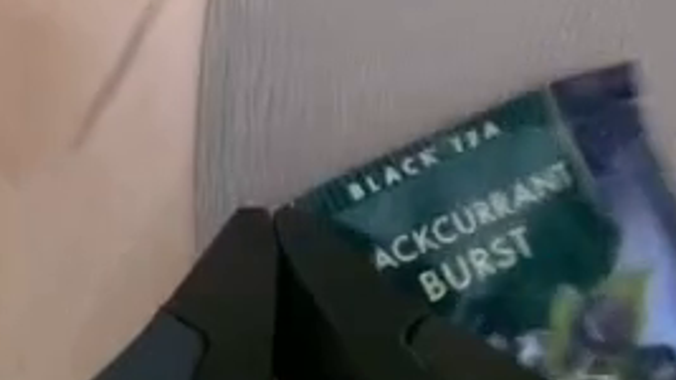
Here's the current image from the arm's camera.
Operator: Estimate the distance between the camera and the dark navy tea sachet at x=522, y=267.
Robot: 11.8 centimetres
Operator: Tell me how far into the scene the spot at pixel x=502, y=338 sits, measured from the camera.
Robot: 11.7 centimetres
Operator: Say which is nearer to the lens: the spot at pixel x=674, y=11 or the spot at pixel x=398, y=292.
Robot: the spot at pixel x=398, y=292
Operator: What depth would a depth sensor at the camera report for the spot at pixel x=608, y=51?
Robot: 12.4 centimetres
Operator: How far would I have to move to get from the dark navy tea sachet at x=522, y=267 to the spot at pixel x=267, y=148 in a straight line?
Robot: 3.8 centimetres
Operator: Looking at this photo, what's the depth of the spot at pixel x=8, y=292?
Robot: 10.9 centimetres
